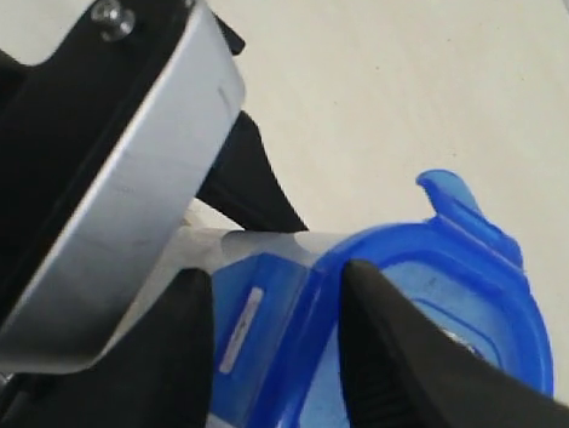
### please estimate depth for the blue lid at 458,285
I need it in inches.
5.9in

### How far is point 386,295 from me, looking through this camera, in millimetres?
102mm

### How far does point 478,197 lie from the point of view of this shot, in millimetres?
394mm

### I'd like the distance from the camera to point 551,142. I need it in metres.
0.429m

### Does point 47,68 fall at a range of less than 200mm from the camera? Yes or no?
yes

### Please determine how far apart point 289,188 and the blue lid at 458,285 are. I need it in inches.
6.8in

